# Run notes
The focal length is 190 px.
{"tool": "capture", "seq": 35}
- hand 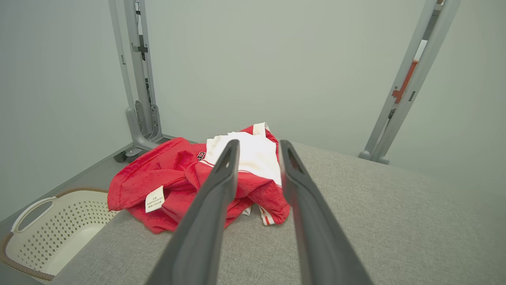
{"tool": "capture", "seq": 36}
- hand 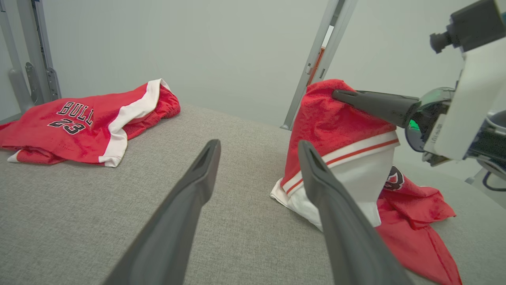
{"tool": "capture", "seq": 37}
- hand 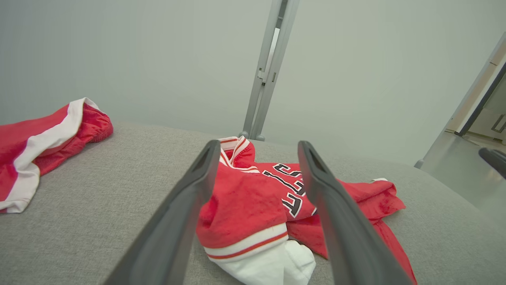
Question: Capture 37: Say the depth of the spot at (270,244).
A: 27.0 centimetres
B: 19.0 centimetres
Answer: B

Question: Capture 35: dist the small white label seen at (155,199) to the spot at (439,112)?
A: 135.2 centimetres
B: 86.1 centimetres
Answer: B

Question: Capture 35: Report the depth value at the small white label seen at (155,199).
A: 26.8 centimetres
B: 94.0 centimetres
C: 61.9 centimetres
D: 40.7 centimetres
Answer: A

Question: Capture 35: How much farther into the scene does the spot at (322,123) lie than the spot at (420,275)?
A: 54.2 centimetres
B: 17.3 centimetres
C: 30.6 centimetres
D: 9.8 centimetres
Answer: A

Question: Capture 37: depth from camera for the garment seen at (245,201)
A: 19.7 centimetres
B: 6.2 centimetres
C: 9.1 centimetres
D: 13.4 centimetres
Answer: A

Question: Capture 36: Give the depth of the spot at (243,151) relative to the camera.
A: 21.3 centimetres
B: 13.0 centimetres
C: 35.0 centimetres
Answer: C

